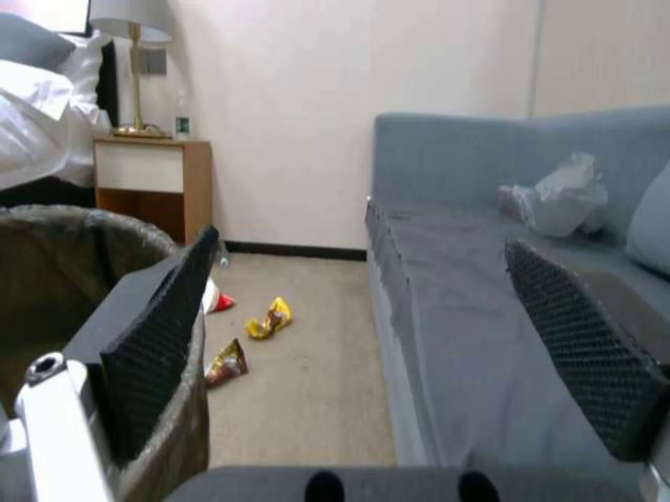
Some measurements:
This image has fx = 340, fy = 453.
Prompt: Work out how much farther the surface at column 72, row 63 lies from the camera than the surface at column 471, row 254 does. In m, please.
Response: 0.65 meters

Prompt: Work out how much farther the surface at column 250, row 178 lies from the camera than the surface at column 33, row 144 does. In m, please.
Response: 0.56 meters

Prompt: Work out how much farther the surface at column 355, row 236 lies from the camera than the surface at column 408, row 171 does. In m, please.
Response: 0.23 meters

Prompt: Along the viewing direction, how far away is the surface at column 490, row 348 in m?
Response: 0.38 meters

